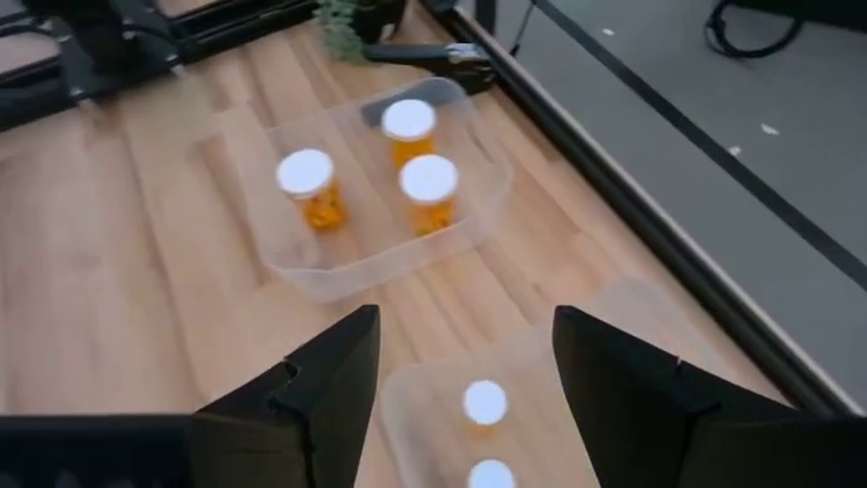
### With the gripper held still, toward which side of the image should the round white cap at (485, 404) be moved to come in line with it?
left

### which way do i move the gripper sideways to get away from the bottle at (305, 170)?
right

### Suppose the gripper extends 5 centimeters forward. Do the fingertips end up beyond the point level with the round white cap at (485, 404)?
no

